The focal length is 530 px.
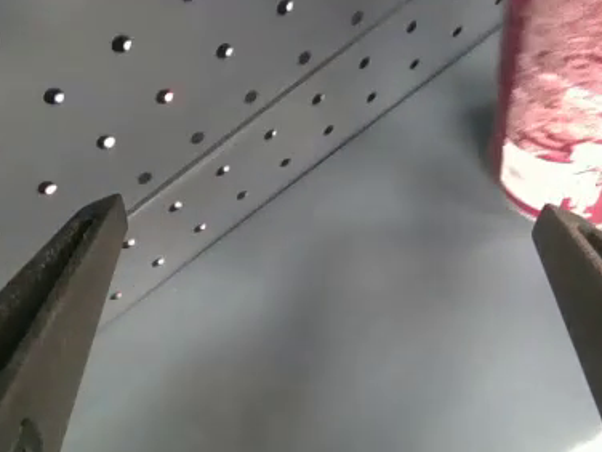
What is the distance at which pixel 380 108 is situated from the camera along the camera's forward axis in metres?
0.25

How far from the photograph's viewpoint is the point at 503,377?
0.20 meters

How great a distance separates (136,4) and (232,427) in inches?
6.20

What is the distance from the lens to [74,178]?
0.592 feet

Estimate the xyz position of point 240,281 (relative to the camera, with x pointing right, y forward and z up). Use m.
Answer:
(-0.027, 0.236, -0.025)

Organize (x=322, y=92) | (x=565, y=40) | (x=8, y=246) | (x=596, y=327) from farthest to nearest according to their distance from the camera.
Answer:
(x=322, y=92), (x=8, y=246), (x=565, y=40), (x=596, y=327)

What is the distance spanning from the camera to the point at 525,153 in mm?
188

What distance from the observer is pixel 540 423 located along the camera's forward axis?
188mm

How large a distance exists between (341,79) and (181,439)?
0.16 m

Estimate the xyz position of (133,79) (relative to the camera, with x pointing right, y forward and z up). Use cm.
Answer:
(-5.3, 16.7, 4.6)

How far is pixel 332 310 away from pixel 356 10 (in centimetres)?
11.8

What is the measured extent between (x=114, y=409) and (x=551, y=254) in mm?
186

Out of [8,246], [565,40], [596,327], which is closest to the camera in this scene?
[596,327]

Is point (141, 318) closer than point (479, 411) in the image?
No

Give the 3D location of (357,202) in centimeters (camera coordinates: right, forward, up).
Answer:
(2.6, 24.1, 1.0)

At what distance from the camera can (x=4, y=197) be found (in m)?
0.17

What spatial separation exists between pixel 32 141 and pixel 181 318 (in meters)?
0.10

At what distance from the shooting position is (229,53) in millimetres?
181

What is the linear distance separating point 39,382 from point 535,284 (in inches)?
7.27

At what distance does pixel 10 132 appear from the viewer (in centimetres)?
15.4

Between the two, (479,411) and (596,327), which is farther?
(479,411)

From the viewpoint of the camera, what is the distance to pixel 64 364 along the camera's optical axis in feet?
0.30
